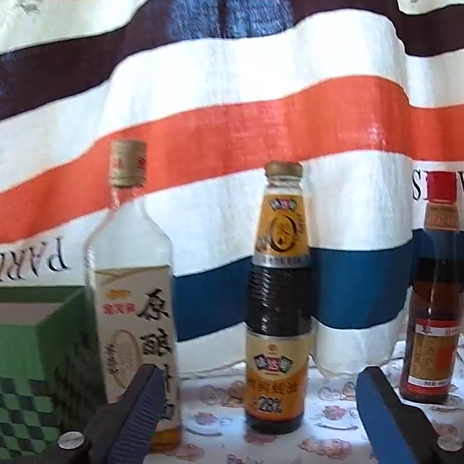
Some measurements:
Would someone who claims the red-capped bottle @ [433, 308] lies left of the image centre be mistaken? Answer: yes
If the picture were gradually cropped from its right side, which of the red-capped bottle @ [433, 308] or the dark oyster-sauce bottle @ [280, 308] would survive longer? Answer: the dark oyster-sauce bottle
